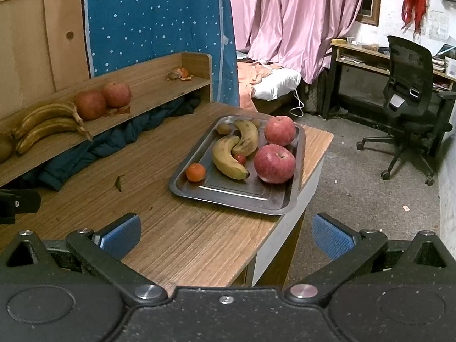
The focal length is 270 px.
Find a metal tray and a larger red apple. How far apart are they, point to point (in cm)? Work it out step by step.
Metal tray: at (254, 195), depth ≈ 41.7 cm
Larger red apple: at (273, 162), depth ≈ 41.2 cm
Gap in the image plane ≈ 6.2 cm
Depth gap = 41.7 - 41.2 = 0.5 cm
Straight-line distance = √(gap in the image plane² + depth gap²) = √(6.2² + 0.5²) = 6.2 cm
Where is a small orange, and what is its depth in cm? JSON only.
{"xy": [195, 172], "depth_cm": 43.4}
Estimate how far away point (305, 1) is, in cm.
208.6
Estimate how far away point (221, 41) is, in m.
0.782
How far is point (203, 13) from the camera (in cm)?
70.3
